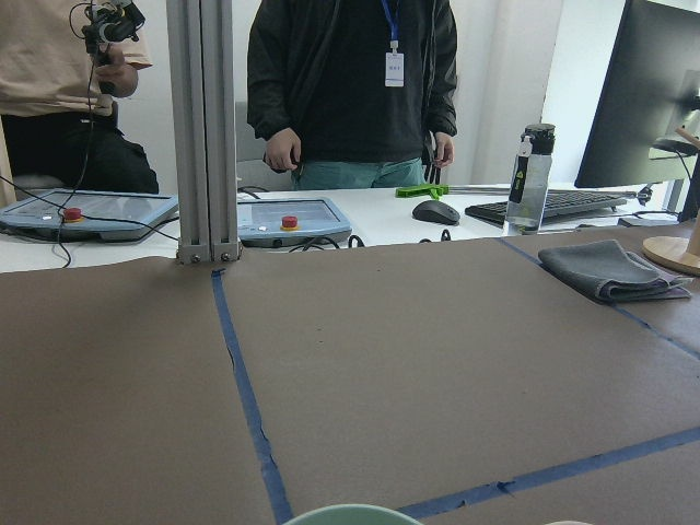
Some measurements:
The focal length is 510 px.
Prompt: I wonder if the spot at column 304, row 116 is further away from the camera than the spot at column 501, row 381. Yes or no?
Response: Yes

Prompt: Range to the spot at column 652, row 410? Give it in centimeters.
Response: 38.4 centimeters

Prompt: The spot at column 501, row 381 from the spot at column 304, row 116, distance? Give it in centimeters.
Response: 104.4 centimeters

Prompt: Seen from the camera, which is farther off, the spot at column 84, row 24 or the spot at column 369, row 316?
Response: The spot at column 84, row 24

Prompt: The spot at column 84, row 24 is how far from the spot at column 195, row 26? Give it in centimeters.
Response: 101.2 centimeters

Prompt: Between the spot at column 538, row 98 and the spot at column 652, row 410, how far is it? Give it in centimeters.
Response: 203.4 centimeters

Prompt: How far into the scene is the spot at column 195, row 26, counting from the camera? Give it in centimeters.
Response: 48.4 centimeters

